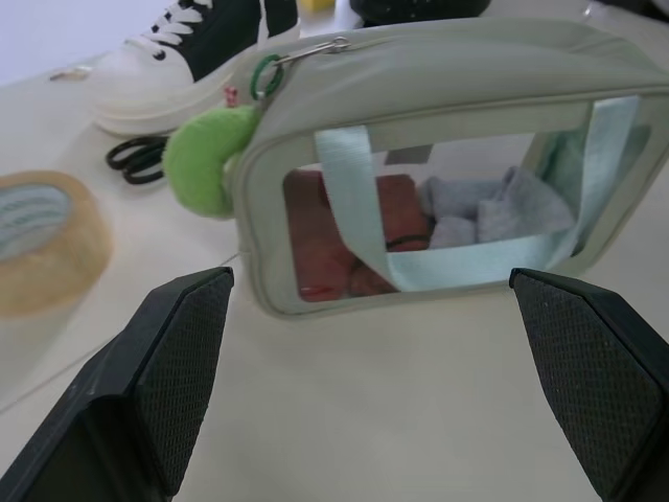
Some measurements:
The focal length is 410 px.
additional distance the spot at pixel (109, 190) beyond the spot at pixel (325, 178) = 16.5 centimetres
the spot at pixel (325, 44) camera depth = 19.8 centimetres
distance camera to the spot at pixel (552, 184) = 25.2 centimetres
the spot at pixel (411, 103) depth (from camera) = 18.6 centimetres
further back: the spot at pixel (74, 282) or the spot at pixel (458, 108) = the spot at pixel (74, 282)
